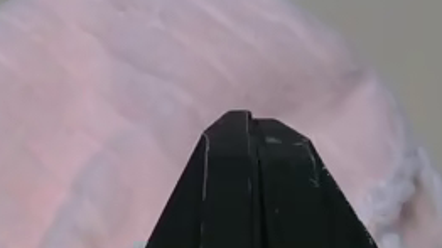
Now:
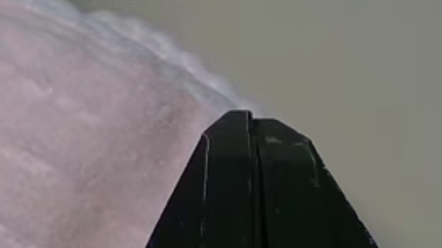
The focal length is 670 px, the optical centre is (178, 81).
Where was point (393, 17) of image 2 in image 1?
out of view
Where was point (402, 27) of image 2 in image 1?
out of view
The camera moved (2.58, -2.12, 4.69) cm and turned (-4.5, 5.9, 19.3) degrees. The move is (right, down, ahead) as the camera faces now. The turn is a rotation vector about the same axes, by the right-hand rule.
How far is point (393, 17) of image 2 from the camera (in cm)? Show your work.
In image 1: out of view, so can't triangulate
Depth ≈ 22.1 cm
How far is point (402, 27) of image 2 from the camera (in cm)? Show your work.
In image 1: out of view, so can't triangulate
Depth ≈ 21.7 cm
